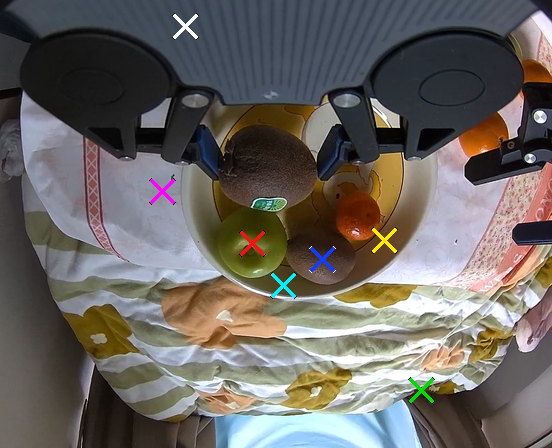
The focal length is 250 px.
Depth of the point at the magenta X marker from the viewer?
20.0 cm
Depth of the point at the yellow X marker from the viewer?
22.9 cm
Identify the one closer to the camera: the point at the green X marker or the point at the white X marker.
The point at the white X marker
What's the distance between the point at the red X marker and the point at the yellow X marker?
13.2 cm
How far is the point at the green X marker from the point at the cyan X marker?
149.9 cm
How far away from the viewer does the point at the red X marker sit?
17.4 cm
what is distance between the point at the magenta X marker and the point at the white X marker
18.3 cm
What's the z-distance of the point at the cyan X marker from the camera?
23.1 cm
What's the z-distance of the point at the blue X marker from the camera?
20.4 cm
